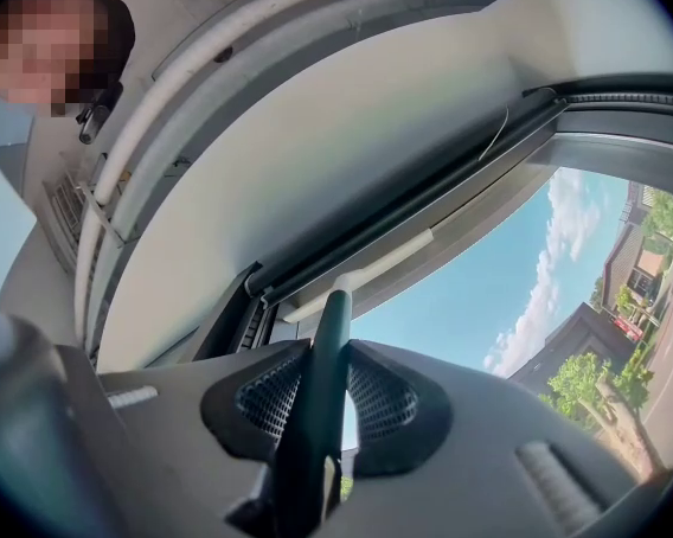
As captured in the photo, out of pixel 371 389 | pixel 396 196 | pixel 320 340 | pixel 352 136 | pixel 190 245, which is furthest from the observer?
pixel 190 245

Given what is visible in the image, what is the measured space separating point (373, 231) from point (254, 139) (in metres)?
0.270

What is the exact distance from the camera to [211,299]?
416mm

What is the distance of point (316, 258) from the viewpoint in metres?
0.250

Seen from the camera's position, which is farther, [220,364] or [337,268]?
[337,268]

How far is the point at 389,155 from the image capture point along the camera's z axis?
0.291 meters

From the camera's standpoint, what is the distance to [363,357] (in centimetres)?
9.5

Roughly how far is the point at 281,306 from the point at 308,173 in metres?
0.237

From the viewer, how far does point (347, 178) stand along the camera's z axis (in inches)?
12.09

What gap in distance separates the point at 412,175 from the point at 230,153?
31.8 cm

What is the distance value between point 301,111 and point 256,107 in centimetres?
8.3

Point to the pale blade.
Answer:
[359, 274]

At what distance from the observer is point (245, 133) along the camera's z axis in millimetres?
250

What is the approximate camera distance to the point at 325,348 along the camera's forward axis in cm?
10.8

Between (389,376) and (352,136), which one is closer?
(389,376)

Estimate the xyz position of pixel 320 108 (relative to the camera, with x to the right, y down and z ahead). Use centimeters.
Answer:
(-2.6, -27.6, 24.2)

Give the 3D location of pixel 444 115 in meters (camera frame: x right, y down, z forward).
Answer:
(0.217, -0.297, 0.252)

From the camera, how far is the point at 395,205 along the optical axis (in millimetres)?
220
